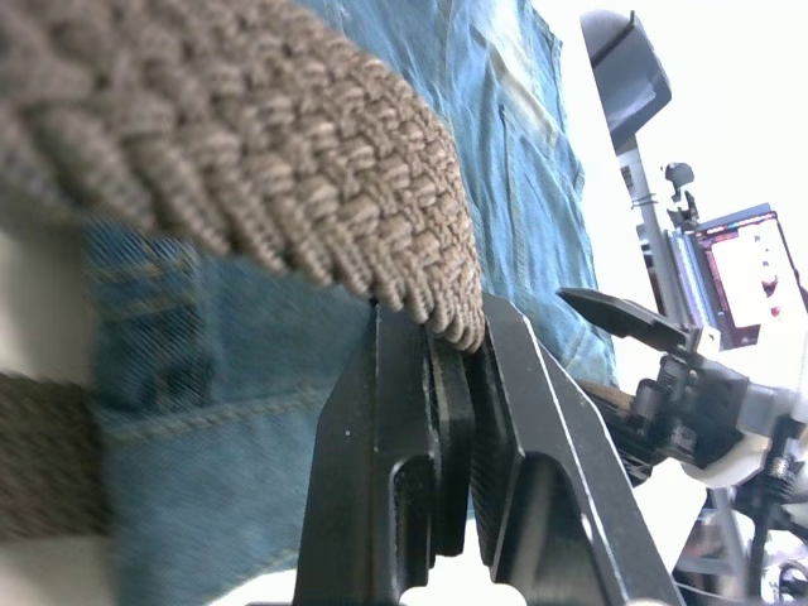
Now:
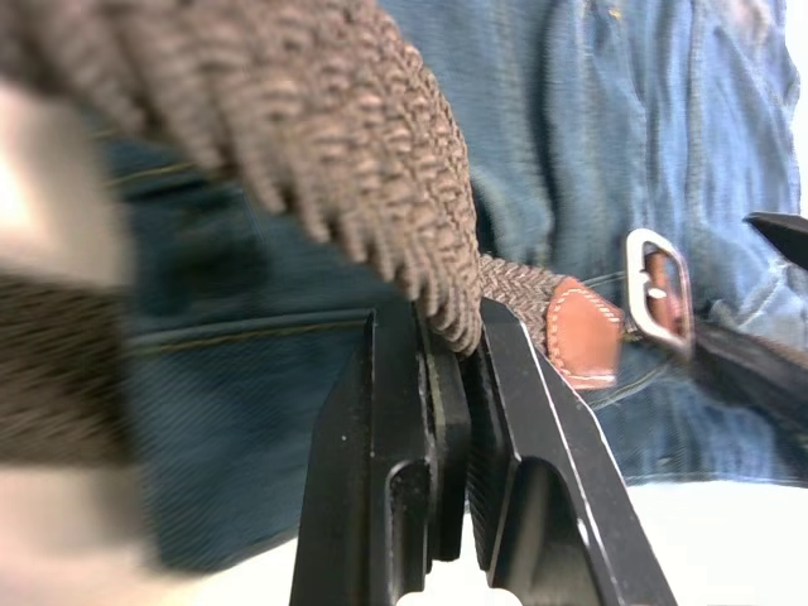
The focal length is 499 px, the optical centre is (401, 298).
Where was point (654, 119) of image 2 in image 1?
[486, 216]
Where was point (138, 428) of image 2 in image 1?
[118, 508]
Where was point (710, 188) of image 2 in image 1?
[530, 263]
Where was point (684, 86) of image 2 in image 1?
[504, 185]
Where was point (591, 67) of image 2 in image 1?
hidden
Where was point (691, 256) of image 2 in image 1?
hidden
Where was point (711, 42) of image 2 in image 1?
[519, 148]
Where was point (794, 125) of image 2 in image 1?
[582, 205]
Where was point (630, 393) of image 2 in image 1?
hidden
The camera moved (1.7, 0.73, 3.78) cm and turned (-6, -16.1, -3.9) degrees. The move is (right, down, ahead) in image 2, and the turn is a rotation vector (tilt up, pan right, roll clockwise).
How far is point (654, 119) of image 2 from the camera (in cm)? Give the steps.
In image 1: (486, 216)
Lens distortion: small
Without the rotation = (486, 216) rotated by (6, 16.1, 3.9) degrees = (654, 162)
Shift in y = 162 - 119 = 43 px
Pixels from centre = 162 - 298 = -136 px
Depth = (focal length * move down - pixels from centre * move ahead) / shift = (499 * 0.73 - (-136) * 3.78) / 43 = (364.27 - (-514.08)) / 43 = 878.35 / 43 = 20.4 cm
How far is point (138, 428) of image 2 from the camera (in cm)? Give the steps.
In image 1: (118, 508)
Lens distortion: small
Without the rotation = (118, 508) rotated by (6, 16.1, 3.9) degrees = (278, 418)
Shift in x = 278 - 138 = 140 px
Pixels from centre = 278 - 401 = -123 px
Depth = (focal length * move right - pixels from centre * move ahead) / shift = (499 * 1.7 - (-123) * 3.78) / 140 = (848.3 - (-464.94)) / 140 = 1313.24 / 140 = 9.4 cm
